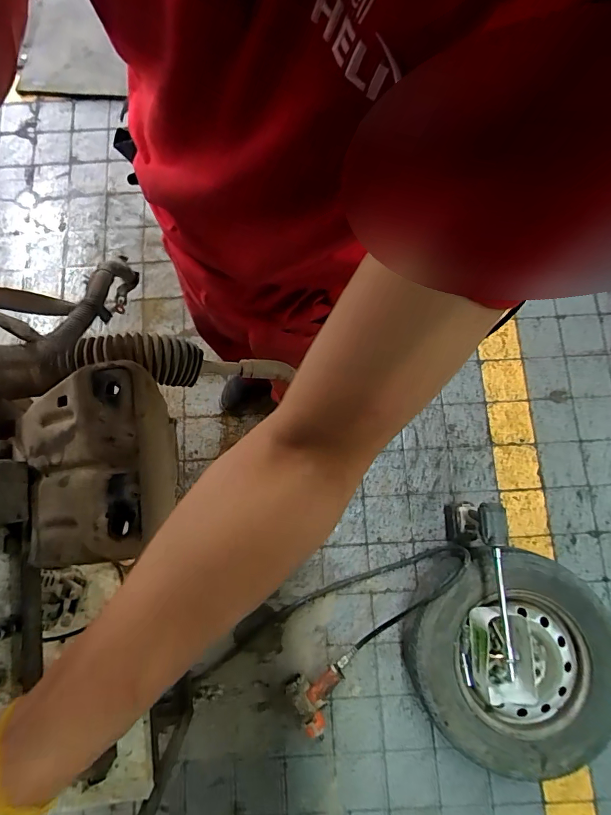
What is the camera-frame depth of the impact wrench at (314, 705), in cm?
122.0
